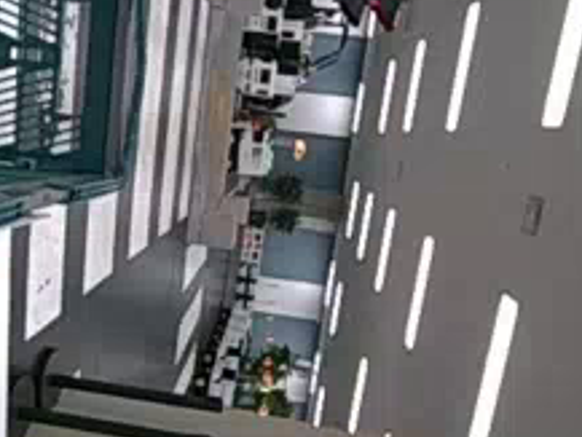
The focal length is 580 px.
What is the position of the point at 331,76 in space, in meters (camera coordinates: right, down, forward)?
(0.741, -2.803, 11.975)

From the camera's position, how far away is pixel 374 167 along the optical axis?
35.877 ft

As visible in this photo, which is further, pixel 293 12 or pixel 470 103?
pixel 293 12

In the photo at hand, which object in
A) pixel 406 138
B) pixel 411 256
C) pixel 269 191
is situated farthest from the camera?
pixel 269 191

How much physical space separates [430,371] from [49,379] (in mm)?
4024

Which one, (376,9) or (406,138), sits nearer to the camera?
(376,9)

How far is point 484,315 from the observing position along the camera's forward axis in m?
4.67

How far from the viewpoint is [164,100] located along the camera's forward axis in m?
4.60

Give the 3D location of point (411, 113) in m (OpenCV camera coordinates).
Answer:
(1.601, -1.416, 8.398)

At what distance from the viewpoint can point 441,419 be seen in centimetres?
517.0

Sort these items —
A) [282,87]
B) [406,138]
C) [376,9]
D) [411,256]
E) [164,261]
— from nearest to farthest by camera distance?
[164,261] < [376,9] < [411,256] < [406,138] < [282,87]

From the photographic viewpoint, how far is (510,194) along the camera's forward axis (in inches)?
180.91

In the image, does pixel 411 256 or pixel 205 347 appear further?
pixel 205 347

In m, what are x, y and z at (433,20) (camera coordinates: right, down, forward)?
(1.803, -2.577, 8.116)

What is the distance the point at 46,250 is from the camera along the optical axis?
2532 millimetres

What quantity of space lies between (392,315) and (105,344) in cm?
463.3

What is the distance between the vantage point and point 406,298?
23.509ft

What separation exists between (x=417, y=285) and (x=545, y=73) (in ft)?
9.43

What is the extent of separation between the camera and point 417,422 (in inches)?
229.52

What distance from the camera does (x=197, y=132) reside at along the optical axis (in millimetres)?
6439

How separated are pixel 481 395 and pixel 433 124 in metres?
3.75

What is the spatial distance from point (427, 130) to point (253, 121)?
3137mm

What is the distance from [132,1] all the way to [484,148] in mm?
5212
